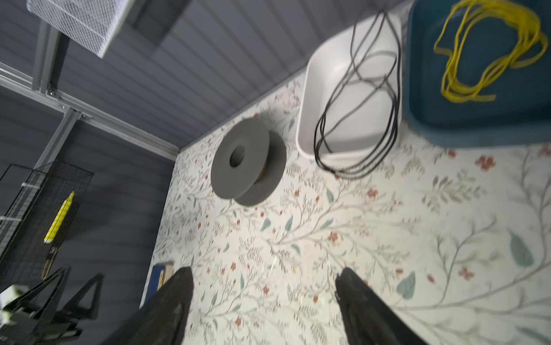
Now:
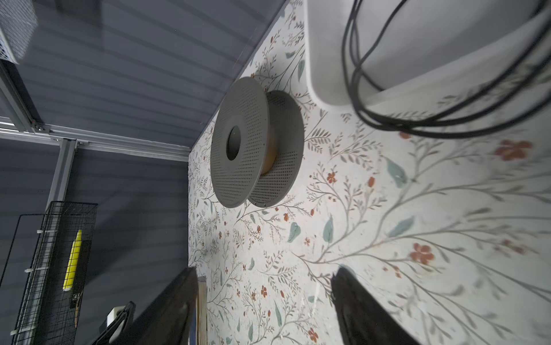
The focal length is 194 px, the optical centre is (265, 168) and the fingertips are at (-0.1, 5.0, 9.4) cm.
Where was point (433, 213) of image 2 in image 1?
[341, 217]
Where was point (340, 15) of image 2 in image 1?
[320, 107]
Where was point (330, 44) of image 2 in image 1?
[311, 120]
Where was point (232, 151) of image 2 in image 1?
[233, 162]
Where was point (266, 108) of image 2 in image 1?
[267, 142]
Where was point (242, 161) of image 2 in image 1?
[243, 170]
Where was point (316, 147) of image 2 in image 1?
[291, 174]
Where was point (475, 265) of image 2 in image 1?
[352, 241]
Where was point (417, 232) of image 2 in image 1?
[333, 226]
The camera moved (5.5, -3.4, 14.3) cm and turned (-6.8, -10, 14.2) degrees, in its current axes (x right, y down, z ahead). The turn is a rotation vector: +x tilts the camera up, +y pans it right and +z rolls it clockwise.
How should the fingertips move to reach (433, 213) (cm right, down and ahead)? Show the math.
In image 1: (341, 217)
Lens distortion: small
Corrected for the turn = (341, 217) rotated by (6.8, 10, -14.2) degrees = (389, 171)
Shift in x = 389 - 433 = -44 px
Pixels from centre = 389 - 265 = 124 px
Depth = (focal length * move right - pixels from centre * move ahead) / shift = (194 * 5.5 - 124 * 14.3) / (-44) = (1067 - 1773.2) / (-44) = -706.2 / (-44) = 16.1 cm
Right of the camera ~ 14.1 cm
Down from the camera ~ 3.5 cm
Offset = (right, down, depth) - fingertips = (14.1, 3.5, 16.1) - (-0.1, 5.0, 9.4) = (14.2, -1.5, 6.7) cm
Would closing now pinch that exact spot? no
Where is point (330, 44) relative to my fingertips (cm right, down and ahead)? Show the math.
In image 1: (311, 120)
Lens distortion: small
Corrected for the turn = (311, 120) rotated by (6.8, 10, -14.2) degrees = (333, 76)
Shift in y = 76 - 44 = 32 px
Pixels from centre = 76 - 168 = -92 px
Depth = (focal length * move down - pixels from centre * move ahead) / shift = (194 * (-3.4) - (-92) * 14.3) / 32 = (-659.6 - (-1315.6)) / 32 = 656 / 32 = 20.5 cm
Right of the camera ~ 6.9 cm
Down from the camera ~ -12.2 cm
Offset = (right, down, depth) - fingertips = (6.9, -12.2, 20.5) - (-0.1, 5.0, 9.4) = (7.0, -17.2, 11.1) cm
Would closing now pinch that exact spot? no
